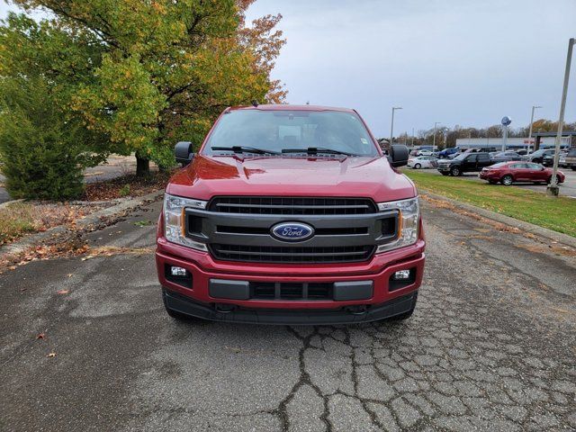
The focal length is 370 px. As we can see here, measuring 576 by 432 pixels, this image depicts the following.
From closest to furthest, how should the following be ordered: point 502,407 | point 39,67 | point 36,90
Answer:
point 502,407, point 36,90, point 39,67

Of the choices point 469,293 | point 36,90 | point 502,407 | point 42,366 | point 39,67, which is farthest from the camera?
point 39,67

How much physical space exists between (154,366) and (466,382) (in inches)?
86.0

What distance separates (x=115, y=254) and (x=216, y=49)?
42.1 ft

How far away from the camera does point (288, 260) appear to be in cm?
258

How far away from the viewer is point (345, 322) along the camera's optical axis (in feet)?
8.50

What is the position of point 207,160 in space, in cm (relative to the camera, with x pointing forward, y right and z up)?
(334, -73, 50)

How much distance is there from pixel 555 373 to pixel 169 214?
3.01 meters

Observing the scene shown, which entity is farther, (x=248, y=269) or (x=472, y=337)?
(x=472, y=337)

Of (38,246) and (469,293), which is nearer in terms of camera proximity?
(469,293)

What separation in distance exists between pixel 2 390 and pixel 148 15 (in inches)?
444

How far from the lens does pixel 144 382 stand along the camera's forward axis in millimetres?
2500

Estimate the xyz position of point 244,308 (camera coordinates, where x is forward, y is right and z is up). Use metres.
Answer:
(2.58, -0.30, -0.64)

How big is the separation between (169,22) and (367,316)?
471 inches

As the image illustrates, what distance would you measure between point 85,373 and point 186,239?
1.16 m

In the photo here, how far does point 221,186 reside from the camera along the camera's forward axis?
260cm

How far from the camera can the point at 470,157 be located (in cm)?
2927

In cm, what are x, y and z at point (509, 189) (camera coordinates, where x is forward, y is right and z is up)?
(1889, 1132, 136)

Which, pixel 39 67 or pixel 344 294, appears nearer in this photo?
pixel 344 294

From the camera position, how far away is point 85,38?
12.4 m

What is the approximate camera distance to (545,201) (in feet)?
46.2

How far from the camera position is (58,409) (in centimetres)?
224

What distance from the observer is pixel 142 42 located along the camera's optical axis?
448 inches
